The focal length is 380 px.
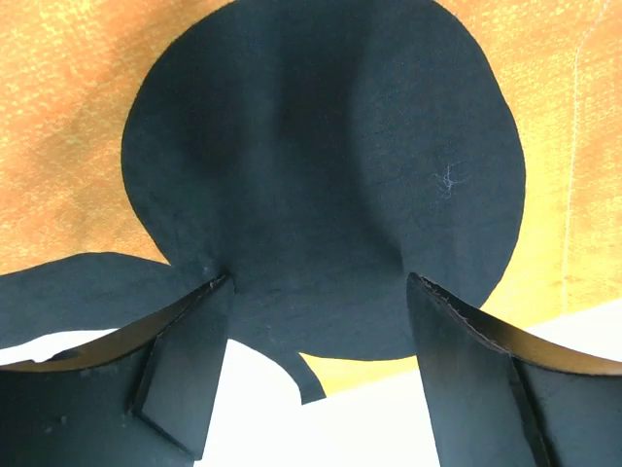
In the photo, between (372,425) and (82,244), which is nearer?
(82,244)

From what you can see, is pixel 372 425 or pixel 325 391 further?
pixel 372 425

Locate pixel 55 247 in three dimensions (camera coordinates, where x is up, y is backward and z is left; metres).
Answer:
(-0.004, -0.125, 0.087)

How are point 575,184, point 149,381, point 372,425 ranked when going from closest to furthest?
1. point 149,381
2. point 575,184
3. point 372,425

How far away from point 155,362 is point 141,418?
0.037 ft

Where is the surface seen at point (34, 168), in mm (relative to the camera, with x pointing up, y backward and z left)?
(19, -111, 83)

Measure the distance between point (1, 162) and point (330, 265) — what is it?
0.11 metres

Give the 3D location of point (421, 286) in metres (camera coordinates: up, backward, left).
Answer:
(-0.018, -0.128, -0.036)

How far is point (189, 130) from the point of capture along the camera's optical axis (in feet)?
0.37

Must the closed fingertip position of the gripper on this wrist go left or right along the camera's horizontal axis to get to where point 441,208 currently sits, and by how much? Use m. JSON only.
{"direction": "right", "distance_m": 0.047}

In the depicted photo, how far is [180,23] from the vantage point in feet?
0.32

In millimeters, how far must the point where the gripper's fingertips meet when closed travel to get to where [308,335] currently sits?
31

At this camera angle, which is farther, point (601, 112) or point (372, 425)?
point (372, 425)

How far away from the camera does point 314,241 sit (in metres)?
0.14

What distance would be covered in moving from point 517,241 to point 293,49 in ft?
0.39

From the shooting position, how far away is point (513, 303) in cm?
17.7

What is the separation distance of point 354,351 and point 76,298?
0.385 ft

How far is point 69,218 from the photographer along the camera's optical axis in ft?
0.40

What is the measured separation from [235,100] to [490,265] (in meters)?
0.12

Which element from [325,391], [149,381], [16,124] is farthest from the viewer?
[325,391]

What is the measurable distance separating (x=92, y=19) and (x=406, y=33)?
0.08 m

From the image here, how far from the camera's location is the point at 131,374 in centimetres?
7.1

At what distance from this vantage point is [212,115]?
0.11 meters

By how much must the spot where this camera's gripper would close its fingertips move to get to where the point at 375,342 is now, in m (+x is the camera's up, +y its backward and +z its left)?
(-0.031, -0.027, -0.027)

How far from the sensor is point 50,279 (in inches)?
5.21

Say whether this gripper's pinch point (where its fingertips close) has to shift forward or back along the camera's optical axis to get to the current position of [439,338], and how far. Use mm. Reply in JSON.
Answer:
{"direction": "back", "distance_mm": 41}

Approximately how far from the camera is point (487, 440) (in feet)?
0.26
